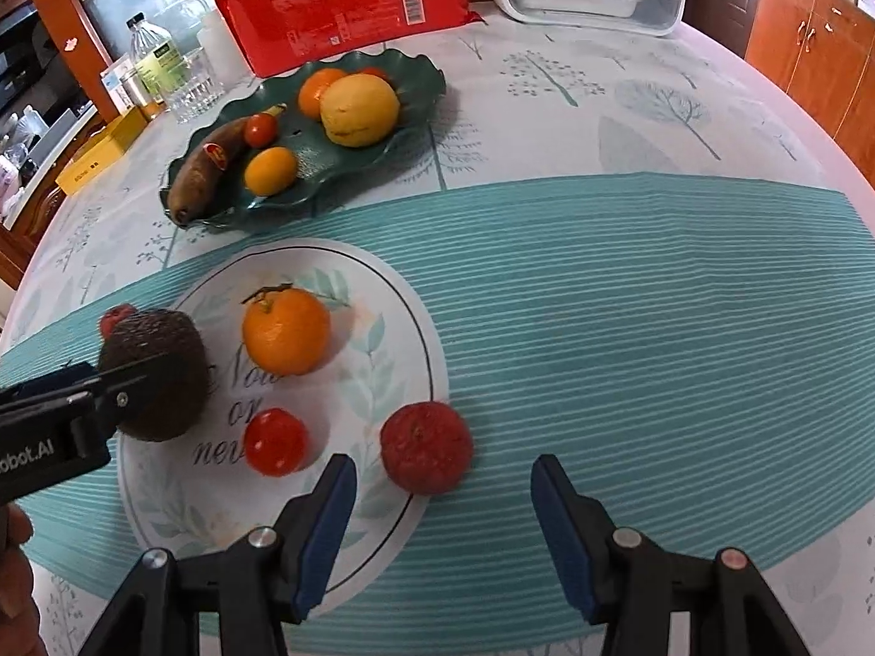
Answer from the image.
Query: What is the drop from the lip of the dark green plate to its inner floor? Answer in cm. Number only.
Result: 1.8
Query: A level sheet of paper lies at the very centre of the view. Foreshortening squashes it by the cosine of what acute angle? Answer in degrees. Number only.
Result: 30
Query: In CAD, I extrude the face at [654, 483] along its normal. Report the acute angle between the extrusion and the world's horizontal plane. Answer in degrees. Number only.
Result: 90
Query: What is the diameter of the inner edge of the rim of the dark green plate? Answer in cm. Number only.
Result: 22.8
